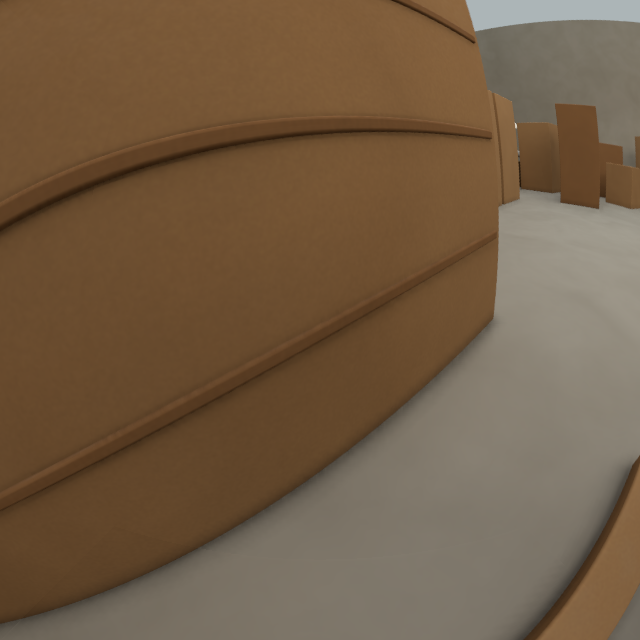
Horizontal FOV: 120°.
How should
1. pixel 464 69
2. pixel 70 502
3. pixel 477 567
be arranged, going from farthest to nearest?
pixel 464 69 → pixel 477 567 → pixel 70 502

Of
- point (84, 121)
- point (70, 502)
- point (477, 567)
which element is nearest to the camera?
point (84, 121)

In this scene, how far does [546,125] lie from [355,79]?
372.9cm

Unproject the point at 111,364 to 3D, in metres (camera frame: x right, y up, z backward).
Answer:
(-0.175, -0.037, -0.212)

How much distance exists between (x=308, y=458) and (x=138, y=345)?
282 mm

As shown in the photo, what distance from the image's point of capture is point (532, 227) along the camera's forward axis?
4.614 ft

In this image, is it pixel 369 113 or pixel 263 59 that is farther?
pixel 369 113

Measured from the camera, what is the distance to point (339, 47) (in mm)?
243

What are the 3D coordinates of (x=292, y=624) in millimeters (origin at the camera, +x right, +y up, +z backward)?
(-32, -350, -224)

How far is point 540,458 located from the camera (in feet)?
1.136

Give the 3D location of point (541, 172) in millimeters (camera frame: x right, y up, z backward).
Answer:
(2598, 1730, -2619)

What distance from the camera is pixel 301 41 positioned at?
8.58 inches

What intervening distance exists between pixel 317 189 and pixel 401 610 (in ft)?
1.547

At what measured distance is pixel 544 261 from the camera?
96.8 centimetres

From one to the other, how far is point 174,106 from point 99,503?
1.268 feet

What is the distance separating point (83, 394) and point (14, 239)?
0.458 ft

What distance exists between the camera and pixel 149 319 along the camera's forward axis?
0.225 metres

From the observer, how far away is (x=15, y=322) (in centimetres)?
15.1

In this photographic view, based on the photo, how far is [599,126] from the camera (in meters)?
2.432

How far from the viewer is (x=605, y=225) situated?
1.340 metres

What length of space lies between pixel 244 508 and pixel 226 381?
21.0cm

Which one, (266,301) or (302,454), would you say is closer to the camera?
(266,301)

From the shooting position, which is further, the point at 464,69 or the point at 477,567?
the point at 464,69
